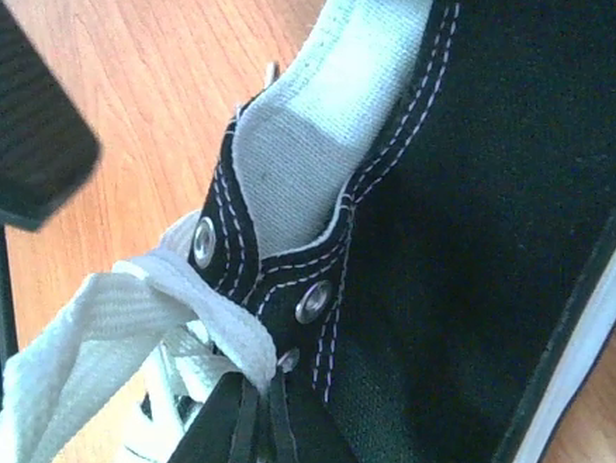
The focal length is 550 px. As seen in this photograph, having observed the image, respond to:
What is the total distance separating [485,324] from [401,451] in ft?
0.097

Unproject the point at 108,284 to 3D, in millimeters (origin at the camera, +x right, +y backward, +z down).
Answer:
(-35, -93, 9)

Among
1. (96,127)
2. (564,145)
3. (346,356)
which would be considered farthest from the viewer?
(96,127)

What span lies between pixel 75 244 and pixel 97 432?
9.0 centimetres

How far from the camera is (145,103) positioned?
0.236 meters

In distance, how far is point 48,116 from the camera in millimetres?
59

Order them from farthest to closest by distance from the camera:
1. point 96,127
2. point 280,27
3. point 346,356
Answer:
point 96,127
point 280,27
point 346,356

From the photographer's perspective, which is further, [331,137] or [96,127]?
[96,127]

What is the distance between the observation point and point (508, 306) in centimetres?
9.8

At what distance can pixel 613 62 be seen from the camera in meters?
0.090

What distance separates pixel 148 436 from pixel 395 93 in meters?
0.087

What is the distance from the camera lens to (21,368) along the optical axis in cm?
8.5

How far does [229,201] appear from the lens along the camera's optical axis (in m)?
0.102

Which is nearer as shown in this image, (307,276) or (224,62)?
(307,276)

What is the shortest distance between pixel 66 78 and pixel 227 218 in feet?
0.806

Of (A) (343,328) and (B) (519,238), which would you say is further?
(A) (343,328)

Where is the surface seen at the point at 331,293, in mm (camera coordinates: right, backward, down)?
(5, -115, 13)

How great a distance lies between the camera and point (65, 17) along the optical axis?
309mm

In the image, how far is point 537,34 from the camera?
0.320 feet

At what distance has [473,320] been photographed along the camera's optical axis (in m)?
0.102

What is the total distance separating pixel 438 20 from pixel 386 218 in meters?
0.039

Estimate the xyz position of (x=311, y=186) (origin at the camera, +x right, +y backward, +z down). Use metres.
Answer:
(0.001, -0.110, -0.009)
